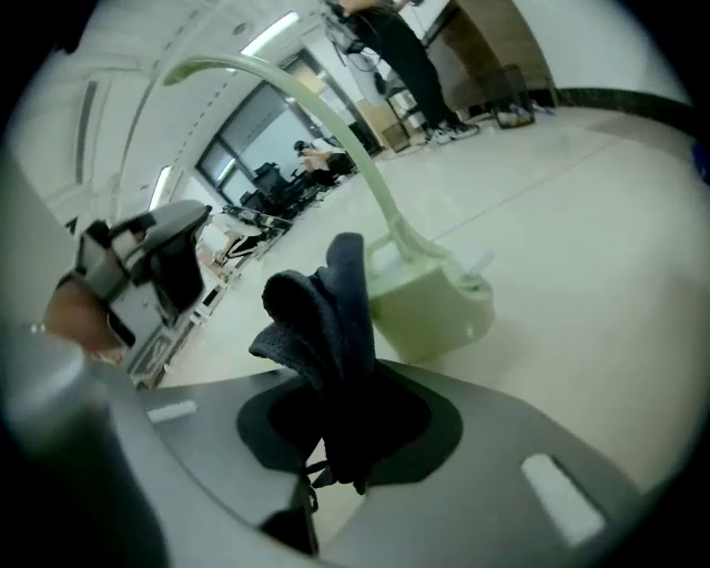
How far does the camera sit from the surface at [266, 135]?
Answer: Around 95.9 inches.
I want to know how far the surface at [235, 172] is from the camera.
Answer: Around 110.9 inches.
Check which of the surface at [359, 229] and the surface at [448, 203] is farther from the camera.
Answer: The surface at [359, 229].
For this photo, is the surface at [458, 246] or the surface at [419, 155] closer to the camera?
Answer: The surface at [458, 246].
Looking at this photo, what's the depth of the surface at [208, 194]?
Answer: Around 110.3 inches.
